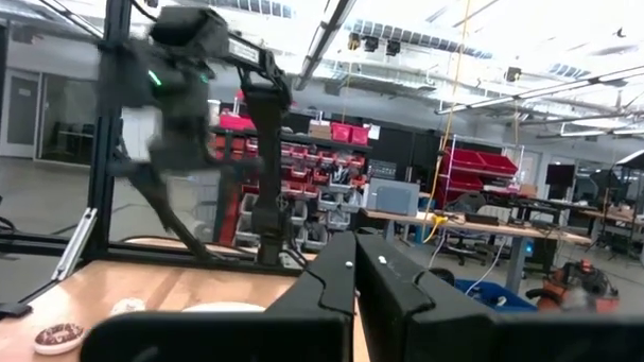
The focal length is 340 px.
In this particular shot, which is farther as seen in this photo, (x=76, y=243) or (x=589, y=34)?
(x=589, y=34)

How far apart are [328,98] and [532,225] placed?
109.95 inches

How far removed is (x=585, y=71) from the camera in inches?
160.47

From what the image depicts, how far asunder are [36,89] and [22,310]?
4.970m

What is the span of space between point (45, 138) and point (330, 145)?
4011 mm

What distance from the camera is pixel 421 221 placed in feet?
7.118

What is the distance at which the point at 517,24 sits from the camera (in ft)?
11.689

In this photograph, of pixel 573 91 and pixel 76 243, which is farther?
pixel 573 91

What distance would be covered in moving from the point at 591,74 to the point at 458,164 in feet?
6.943

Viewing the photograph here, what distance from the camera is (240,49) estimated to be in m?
0.524

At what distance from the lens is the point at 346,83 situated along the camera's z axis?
4448mm

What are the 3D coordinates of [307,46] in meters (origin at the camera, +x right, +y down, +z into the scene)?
(-0.180, -1.607, 4.079)

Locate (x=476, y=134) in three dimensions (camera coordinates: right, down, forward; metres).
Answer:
(2.090, -0.631, 4.634)

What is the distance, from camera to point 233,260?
2.389 ft

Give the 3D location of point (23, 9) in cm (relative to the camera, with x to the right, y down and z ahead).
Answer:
(-342.6, -197.3, 387.8)

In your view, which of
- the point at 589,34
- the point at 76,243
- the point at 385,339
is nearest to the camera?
the point at 385,339

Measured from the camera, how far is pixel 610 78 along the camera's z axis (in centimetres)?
399.4

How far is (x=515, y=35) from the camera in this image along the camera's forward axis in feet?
12.187

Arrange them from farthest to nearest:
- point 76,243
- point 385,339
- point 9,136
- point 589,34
point 9,136
point 589,34
point 76,243
point 385,339

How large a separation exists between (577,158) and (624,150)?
0.650 m

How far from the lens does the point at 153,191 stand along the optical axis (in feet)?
1.406

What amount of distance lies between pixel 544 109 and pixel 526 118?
0.807ft
